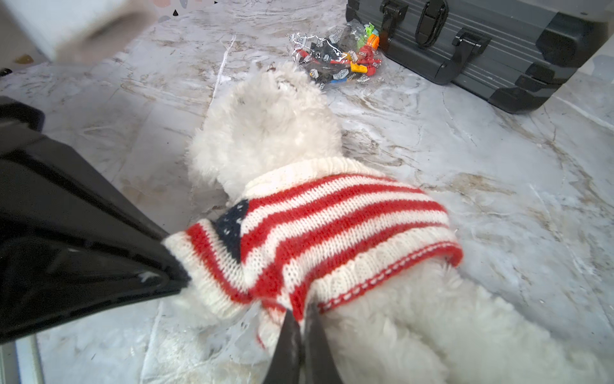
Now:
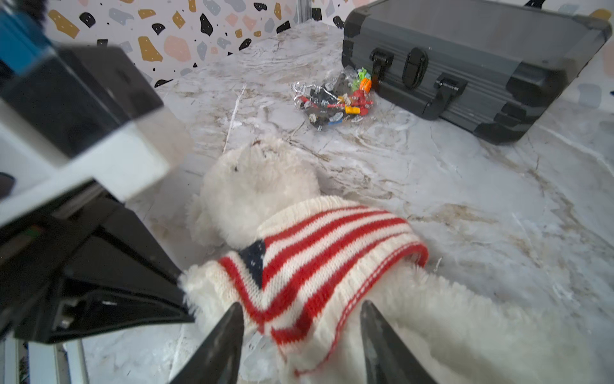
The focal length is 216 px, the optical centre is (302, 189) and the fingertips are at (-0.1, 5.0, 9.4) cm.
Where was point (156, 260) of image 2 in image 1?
[116, 203]
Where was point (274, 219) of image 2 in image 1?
[270, 175]
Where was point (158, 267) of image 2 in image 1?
[119, 212]
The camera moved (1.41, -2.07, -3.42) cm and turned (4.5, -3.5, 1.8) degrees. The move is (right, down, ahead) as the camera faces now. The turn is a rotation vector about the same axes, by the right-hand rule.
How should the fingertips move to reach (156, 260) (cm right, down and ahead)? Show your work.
In image 1: (116, 203)
Lens distortion: small, but non-square pixels can throw off triangulation
Estimated depth ≈ 13.2 cm
Right of the camera ≈ -8.9 cm
Down from the camera ≈ 4.1 cm
From the fingertips = (right, down, depth) − fingertips = (-8.9, 4.1, 13.2) − (-0.1, 5.0, 9.4) = (-8.8, -0.9, 3.8) cm
If I closed now, would that point be between the fingertips? no
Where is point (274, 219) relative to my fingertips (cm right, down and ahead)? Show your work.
In image 1: (270, 175)
Lens distortion: small, but non-square pixels can throw off triangulation
Estimated depth ≈ 16.7 cm
Right of the camera = (x − centre x) × depth / focal length = (274 − 302) × 16.7 / 216 = -2.2 cm
Down from the camera = (y − centre y) × depth / focal length = (219 − 189) × 16.7 / 216 = 2.3 cm
From the fingertips = (right, down, depth) − fingertips = (-2.2, 2.3, 16.7) − (-0.1, 5.0, 9.4) = (-2.1, -2.7, 7.3) cm
If I closed now, would that point be between the fingertips? no
